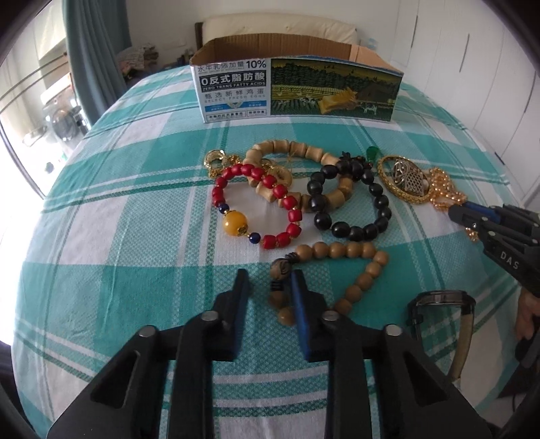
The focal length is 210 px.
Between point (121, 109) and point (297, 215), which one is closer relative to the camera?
point (297, 215)

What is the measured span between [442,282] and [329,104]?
23.8cm

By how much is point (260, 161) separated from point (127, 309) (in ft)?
0.507

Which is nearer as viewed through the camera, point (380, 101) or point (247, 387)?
point (247, 387)

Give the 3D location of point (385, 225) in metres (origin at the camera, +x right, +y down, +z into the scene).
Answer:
(0.088, 0.001, 0.139)

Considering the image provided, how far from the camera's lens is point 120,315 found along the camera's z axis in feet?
0.352

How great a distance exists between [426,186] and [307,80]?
0.582 feet

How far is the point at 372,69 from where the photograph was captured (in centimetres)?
18.1

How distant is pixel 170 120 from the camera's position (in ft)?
0.817

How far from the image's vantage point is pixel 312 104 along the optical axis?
0.230 metres

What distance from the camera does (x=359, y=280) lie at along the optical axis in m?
0.123

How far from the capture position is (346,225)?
0.447ft

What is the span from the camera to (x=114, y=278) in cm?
12.2

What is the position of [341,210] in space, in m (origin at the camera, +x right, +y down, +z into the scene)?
(0.058, -0.011, 0.158)

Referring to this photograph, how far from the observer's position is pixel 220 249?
0.457ft

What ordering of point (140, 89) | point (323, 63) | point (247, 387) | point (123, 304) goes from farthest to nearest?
point (140, 89) → point (323, 63) → point (123, 304) → point (247, 387)

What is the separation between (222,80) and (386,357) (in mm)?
267

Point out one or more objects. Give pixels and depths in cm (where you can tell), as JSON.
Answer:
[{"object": "wristwatch", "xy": [442, 299]}, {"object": "open cardboard box", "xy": [297, 88], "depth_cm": 20.9}, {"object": "wooden bead bracelet", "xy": [354, 250]}, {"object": "checked bedspread", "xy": [135, 236], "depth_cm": 14.3}, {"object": "red bead bracelet", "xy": [287, 203]}]
